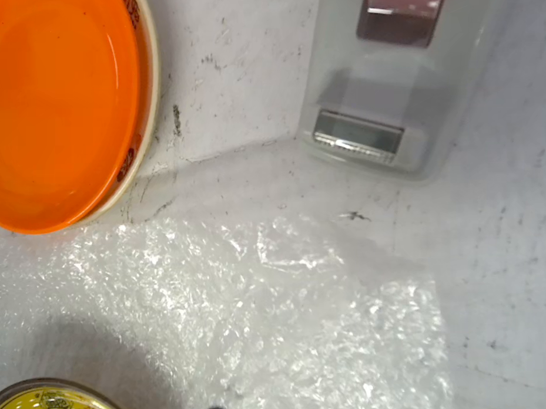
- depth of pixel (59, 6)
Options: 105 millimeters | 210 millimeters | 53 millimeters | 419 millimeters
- 210 millimeters
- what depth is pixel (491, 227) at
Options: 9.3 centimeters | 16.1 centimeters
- 16.1 centimeters
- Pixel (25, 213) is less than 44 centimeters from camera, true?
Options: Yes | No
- Yes
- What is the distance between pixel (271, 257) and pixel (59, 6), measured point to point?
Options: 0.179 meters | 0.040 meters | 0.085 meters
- 0.179 meters
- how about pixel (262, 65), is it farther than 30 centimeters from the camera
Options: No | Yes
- No
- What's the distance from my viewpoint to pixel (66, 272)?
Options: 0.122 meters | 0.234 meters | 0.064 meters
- 0.234 meters
